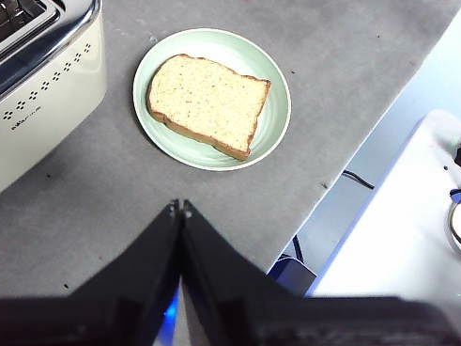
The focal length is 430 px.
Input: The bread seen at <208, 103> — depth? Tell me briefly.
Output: 0.521 m, roughly.
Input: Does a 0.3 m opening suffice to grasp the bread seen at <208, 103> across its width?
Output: Yes
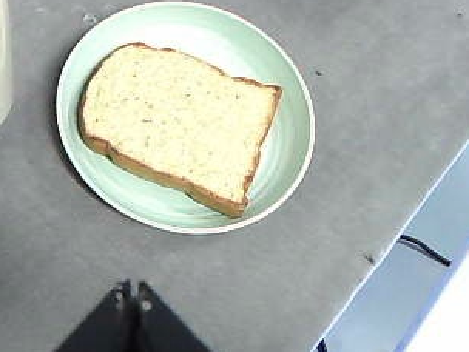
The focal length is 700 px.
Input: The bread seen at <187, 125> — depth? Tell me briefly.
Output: 0.522 m, roughly.
